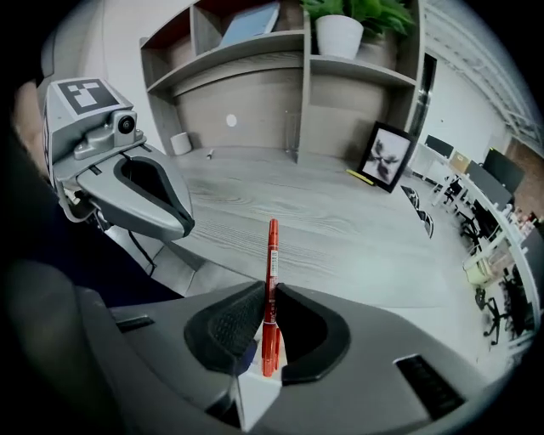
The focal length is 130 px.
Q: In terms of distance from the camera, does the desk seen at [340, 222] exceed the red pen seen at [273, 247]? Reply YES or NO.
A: YES.
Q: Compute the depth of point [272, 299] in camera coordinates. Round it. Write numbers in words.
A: Eleven centimetres.
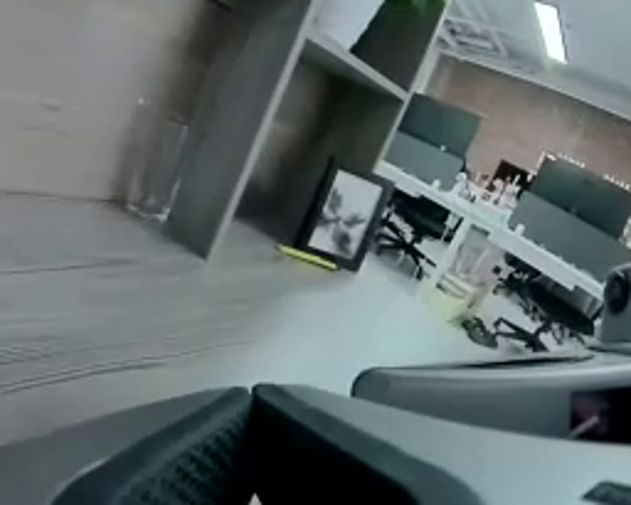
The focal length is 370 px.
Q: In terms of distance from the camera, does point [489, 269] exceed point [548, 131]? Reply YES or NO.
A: NO.
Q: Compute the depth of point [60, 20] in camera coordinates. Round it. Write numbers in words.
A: Twenty-six centimetres.
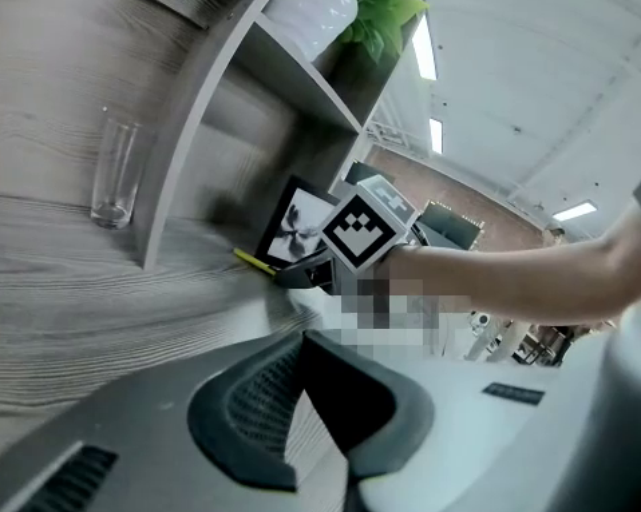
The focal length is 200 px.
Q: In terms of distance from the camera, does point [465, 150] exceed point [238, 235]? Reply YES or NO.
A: YES.
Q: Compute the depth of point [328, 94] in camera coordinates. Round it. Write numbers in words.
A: Twenty centimetres.
